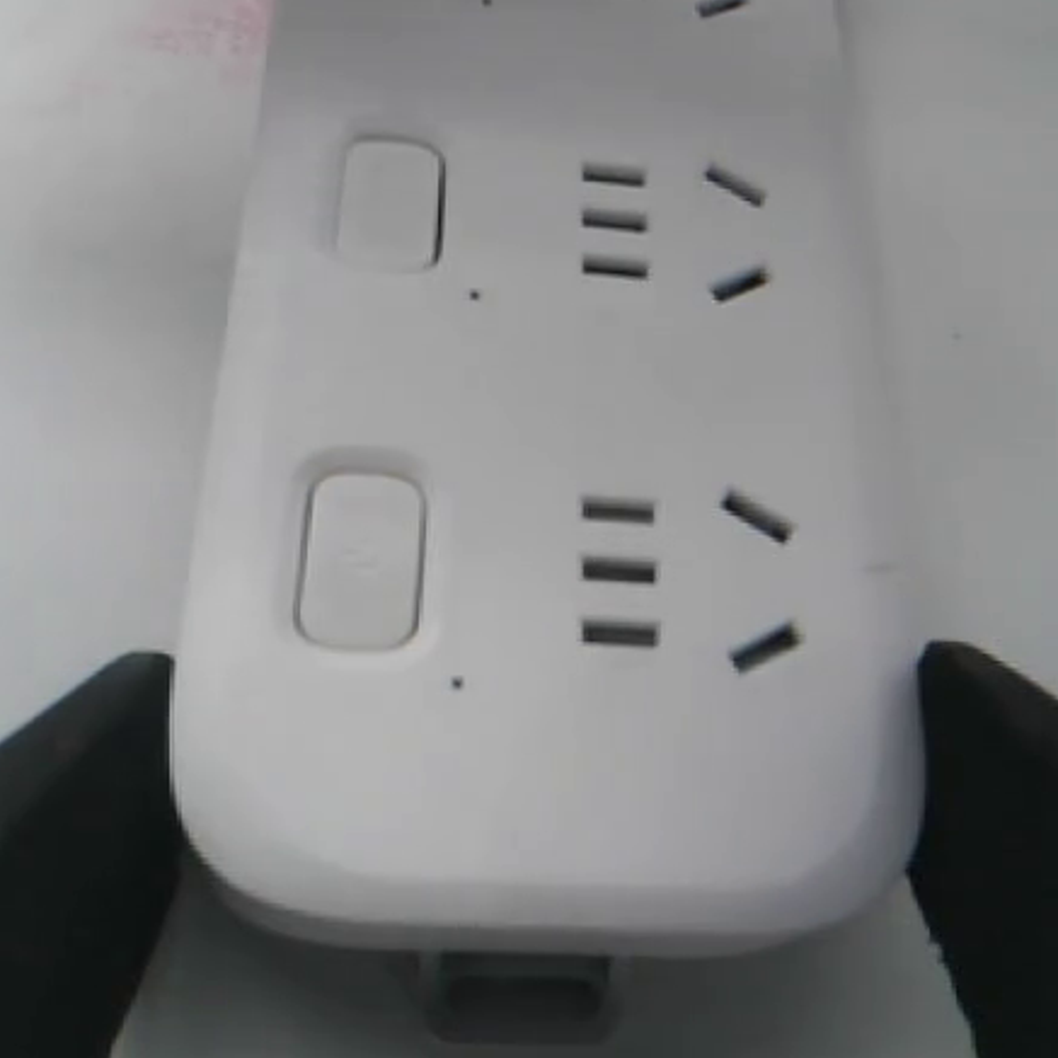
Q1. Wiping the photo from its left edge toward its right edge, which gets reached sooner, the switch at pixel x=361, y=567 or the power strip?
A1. the switch

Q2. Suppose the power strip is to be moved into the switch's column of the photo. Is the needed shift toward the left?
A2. yes

